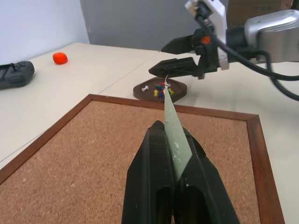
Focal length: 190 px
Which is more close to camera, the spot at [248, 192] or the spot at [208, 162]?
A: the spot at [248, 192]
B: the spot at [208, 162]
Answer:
B
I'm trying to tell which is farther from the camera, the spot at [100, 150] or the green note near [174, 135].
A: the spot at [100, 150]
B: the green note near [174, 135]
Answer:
A
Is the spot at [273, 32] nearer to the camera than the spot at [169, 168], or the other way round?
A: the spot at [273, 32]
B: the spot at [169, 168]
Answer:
B
